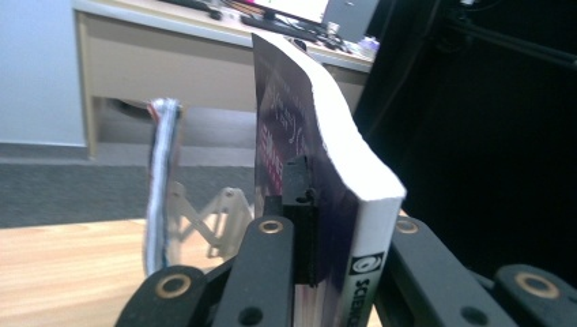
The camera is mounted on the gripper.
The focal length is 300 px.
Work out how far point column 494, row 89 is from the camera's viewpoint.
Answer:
4.0 feet
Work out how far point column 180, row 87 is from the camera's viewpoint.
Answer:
4.8 feet
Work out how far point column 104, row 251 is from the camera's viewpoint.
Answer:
1.4 feet
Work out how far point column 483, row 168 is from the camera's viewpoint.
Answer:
4.1 feet
